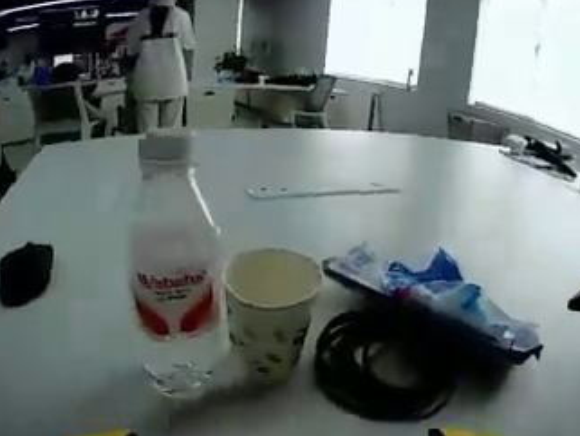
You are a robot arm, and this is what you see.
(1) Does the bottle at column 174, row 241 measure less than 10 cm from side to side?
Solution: Yes
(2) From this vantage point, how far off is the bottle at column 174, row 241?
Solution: 0.193 m
